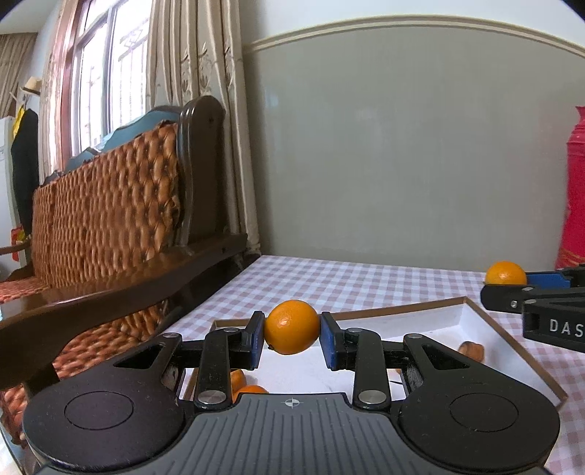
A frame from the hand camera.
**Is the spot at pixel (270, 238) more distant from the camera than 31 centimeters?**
Yep

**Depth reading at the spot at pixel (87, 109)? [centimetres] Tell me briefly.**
Approximately 126.9 centimeters.

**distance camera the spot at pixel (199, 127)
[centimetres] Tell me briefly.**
That's 52.2 centimeters.

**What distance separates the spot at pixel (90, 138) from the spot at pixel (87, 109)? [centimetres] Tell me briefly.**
That's roughly 22.7 centimeters.

